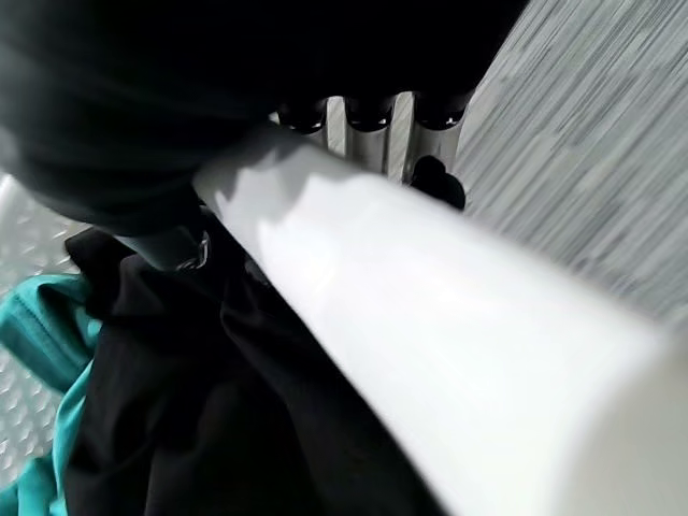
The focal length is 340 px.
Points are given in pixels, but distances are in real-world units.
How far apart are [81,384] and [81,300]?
3.6 centimetres

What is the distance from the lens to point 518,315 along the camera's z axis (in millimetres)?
50

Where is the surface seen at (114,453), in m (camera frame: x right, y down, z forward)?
(-0.074, 0.062, 0.119)

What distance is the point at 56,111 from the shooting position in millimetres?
56

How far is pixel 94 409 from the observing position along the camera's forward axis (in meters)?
0.123

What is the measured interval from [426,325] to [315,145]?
3.9 cm

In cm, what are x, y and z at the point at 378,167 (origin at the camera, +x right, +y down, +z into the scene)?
(1.8, -3.8, 11.9)

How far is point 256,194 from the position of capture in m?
0.072

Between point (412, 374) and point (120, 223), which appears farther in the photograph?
point (120, 223)

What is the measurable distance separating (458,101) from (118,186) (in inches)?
3.41

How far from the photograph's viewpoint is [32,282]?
0.473 ft

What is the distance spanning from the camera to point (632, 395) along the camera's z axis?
0.133 feet

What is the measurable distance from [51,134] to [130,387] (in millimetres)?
91

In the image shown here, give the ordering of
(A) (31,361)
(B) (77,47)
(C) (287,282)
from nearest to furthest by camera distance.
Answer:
(B) (77,47)
(C) (287,282)
(A) (31,361)

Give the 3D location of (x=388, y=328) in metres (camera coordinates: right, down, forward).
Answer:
(0.011, 0.010, 0.062)

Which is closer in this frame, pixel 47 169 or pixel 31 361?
pixel 47 169

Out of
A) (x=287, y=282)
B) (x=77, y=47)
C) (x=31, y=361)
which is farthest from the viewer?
(x=31, y=361)

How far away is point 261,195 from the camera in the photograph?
72mm

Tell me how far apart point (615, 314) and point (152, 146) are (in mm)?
73

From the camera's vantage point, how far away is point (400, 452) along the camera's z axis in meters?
0.079

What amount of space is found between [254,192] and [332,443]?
0.238 feet

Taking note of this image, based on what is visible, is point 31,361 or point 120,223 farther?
point 31,361

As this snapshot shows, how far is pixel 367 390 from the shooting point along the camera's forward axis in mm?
67
